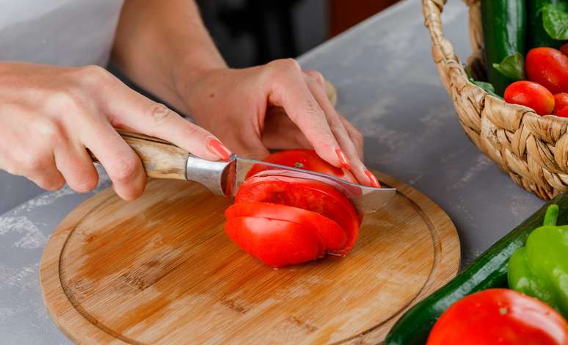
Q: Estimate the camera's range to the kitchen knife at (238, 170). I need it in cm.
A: 68.1 cm.
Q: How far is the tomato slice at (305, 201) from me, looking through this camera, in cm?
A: Roughly 67.7 cm from the viewpoint.
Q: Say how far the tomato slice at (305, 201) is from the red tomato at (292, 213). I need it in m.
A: roughly 0.025 m
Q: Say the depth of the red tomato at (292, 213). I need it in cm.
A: 65.4 cm.
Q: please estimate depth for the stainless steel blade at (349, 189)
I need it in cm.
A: 67.6 cm.
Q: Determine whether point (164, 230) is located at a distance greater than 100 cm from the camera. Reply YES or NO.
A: NO
